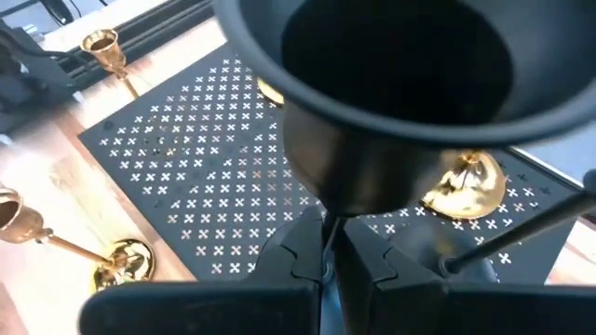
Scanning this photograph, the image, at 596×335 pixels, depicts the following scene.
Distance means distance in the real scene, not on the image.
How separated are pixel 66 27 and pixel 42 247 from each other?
0.424 m

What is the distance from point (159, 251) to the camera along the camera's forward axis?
1.106 ft

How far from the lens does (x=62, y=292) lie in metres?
0.317

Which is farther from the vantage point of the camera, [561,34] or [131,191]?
[131,191]

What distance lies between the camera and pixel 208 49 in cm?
52.0

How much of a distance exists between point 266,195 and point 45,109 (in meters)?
0.427

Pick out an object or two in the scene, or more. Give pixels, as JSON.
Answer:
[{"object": "wide cup", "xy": [400, 64]}]

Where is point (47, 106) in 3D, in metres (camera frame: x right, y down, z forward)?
(-0.368, -0.092, 0.438)

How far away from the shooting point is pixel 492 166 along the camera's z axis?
8.19 inches

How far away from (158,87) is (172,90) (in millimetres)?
15

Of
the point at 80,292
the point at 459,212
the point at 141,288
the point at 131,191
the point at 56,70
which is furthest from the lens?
the point at 56,70

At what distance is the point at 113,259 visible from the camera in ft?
1.018

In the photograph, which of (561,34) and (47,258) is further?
(47,258)

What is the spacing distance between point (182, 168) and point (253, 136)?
59 mm

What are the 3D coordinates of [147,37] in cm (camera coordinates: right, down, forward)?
(-25.4, -22.2, 50.5)

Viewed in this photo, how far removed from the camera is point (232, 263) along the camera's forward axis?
19.2 centimetres

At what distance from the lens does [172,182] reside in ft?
0.729

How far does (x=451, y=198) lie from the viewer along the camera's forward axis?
20.0 cm
